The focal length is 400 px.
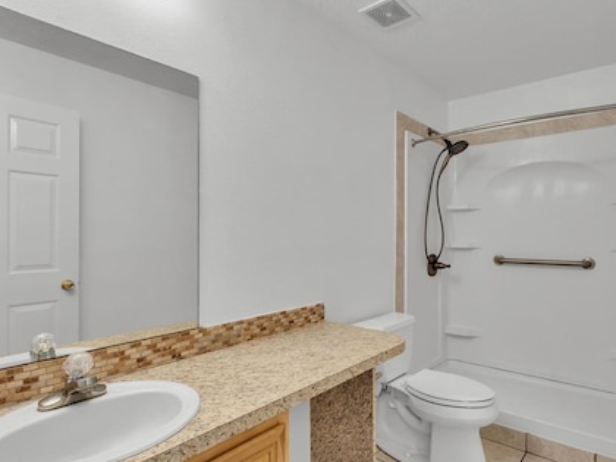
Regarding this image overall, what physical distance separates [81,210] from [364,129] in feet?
4.89

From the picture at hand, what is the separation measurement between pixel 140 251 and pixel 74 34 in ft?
2.20

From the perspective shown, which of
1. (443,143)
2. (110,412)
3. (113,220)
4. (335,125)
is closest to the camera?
(110,412)

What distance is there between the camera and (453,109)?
304cm

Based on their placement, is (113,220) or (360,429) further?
(360,429)

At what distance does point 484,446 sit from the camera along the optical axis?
6.98 feet

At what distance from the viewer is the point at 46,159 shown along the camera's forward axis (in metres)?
1.23

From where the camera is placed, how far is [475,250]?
294 cm

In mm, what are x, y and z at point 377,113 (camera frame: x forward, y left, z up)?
(2372, -432, 708)

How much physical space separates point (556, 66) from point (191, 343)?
2.62m

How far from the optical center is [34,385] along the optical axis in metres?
1.20

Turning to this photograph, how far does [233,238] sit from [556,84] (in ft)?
7.87

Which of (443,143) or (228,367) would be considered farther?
(443,143)

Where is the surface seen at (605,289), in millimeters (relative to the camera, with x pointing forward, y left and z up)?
(2331, -1929, -381)

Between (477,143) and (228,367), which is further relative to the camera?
(477,143)

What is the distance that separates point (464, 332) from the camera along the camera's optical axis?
9.59 ft

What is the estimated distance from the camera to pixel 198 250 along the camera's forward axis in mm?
1536

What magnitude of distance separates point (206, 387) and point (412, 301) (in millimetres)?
1792

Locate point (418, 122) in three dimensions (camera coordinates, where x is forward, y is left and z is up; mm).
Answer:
(2714, -787, 762)

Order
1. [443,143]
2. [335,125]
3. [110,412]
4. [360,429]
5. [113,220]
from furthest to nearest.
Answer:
[443,143] → [335,125] → [360,429] → [113,220] → [110,412]

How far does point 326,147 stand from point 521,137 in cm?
160

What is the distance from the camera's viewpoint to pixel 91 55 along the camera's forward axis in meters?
1.32

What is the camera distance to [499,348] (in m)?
2.78
